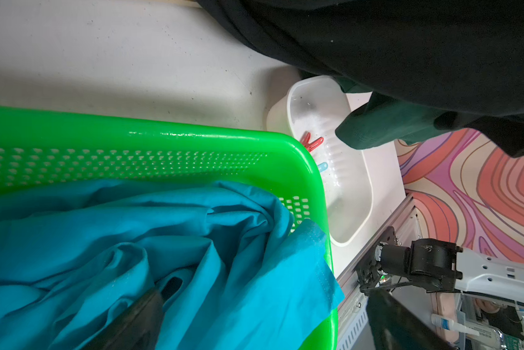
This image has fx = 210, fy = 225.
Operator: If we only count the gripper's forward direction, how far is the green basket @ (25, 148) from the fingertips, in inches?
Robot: 2
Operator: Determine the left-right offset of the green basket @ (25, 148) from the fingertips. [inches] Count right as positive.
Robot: -5
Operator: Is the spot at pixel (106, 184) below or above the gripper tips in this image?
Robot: above
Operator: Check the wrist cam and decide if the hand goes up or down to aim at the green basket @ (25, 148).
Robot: up
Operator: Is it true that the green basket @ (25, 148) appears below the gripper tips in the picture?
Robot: no
